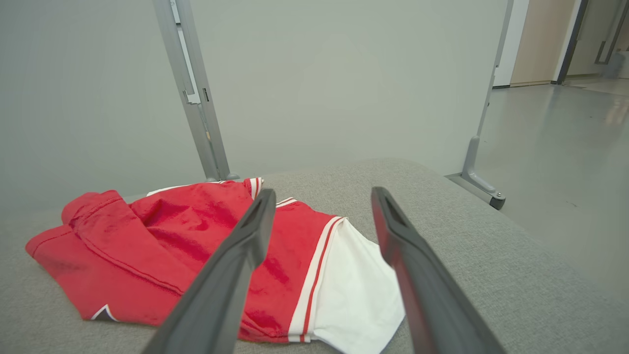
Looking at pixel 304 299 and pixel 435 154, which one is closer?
pixel 304 299

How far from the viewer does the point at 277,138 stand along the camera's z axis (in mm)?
768

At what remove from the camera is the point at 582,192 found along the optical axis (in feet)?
3.793

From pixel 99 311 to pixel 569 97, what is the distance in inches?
162.79

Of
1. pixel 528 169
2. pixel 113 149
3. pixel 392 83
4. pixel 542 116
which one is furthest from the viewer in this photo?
pixel 542 116

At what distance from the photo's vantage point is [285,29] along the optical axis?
25.28 inches

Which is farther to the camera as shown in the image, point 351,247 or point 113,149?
point 113,149

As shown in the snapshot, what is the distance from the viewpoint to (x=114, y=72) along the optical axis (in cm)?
58.2

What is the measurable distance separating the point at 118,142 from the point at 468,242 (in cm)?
83.0

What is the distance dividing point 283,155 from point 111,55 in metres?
0.507

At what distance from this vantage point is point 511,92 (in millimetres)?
3070

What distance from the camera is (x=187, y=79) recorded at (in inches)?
24.97

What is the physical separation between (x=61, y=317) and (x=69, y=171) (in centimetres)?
63.7

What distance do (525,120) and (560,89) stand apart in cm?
179.5

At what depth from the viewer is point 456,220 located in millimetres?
332

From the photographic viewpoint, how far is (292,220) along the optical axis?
31.3 cm

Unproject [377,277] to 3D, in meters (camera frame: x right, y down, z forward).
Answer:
(0.062, 0.100, 0.238)

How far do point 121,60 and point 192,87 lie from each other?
0.553 feet

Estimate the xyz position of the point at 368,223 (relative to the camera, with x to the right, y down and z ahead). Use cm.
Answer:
(7.3, 6.4, 32.4)

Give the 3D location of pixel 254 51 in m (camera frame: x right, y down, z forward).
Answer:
(-0.160, -0.335, 0.647)

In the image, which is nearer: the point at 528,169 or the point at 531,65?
the point at 528,169

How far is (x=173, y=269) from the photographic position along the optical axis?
9.29 inches

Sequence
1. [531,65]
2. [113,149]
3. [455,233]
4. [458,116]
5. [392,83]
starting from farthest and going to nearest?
[531,65]
[458,116]
[392,83]
[113,149]
[455,233]
